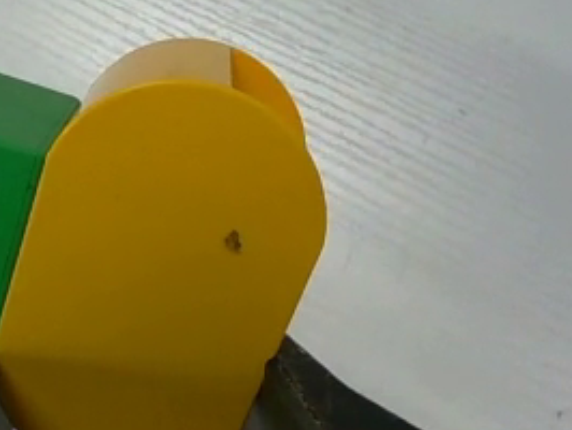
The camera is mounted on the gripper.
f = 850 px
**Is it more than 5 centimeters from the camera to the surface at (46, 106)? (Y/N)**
Y

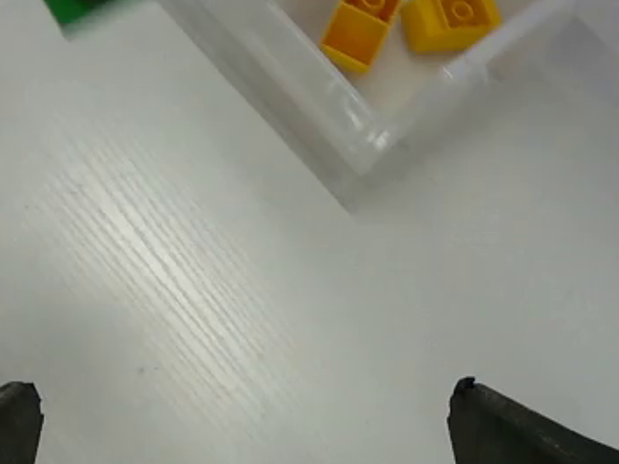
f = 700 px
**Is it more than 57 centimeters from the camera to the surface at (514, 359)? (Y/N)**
N

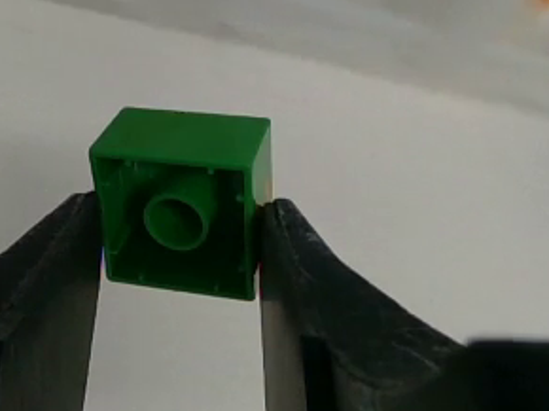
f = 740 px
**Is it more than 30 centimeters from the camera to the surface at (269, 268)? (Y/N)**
N

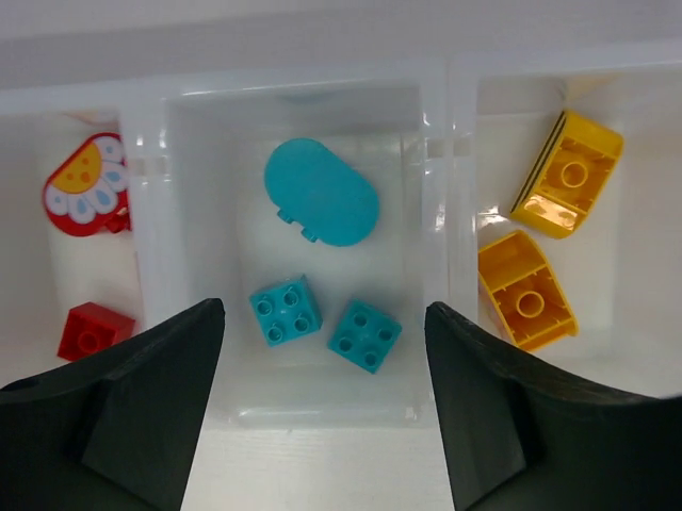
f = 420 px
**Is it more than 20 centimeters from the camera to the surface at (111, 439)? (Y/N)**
N

